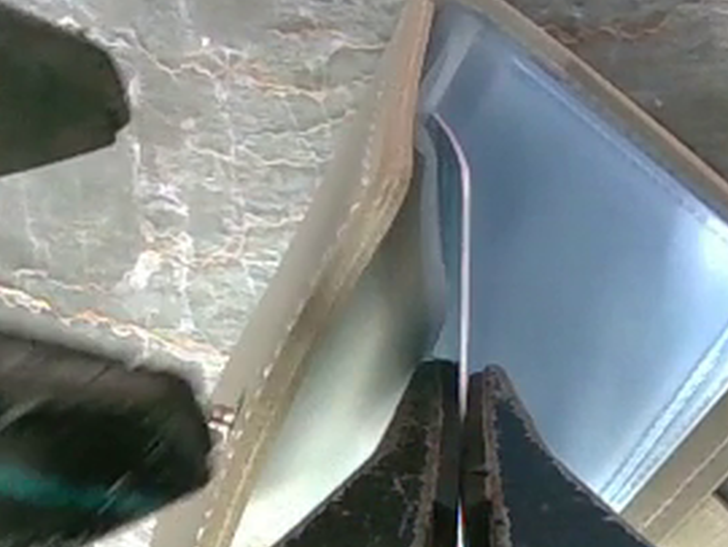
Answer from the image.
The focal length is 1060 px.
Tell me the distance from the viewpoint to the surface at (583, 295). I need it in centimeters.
16.4 cm
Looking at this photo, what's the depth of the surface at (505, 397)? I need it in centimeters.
13.1 cm
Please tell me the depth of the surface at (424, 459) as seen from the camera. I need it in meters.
0.108 m
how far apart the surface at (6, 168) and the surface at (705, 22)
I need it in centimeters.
9.8 cm
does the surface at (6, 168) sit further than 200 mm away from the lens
no
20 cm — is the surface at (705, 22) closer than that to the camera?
yes
